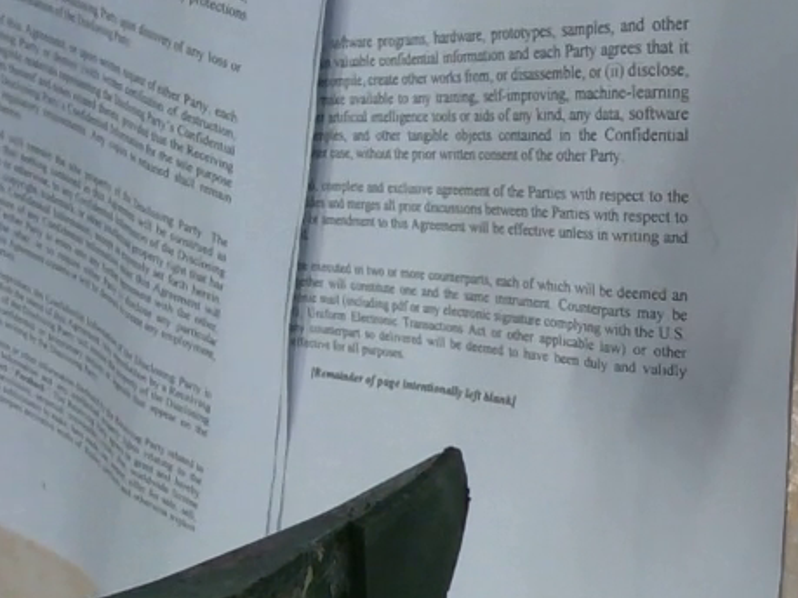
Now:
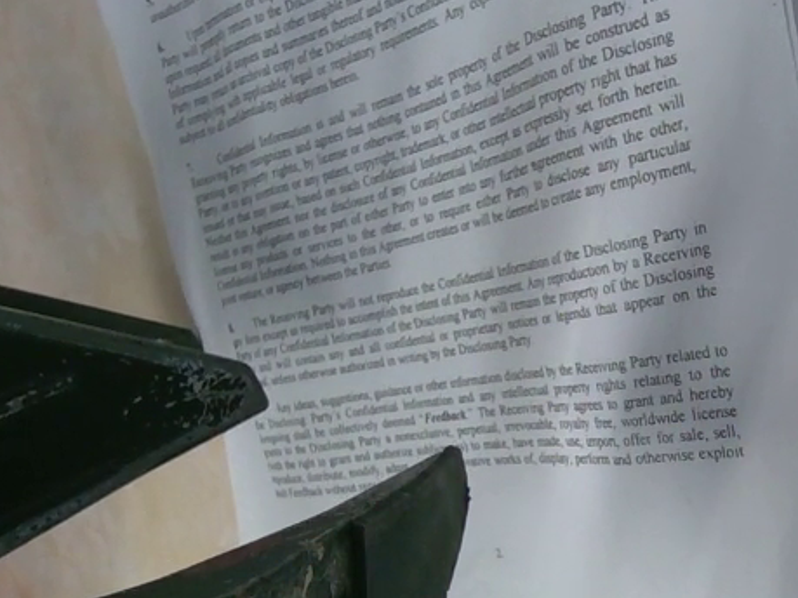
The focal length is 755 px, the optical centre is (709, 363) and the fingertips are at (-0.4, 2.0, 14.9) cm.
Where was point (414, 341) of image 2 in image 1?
[389, 322]
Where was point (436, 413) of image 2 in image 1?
[402, 396]
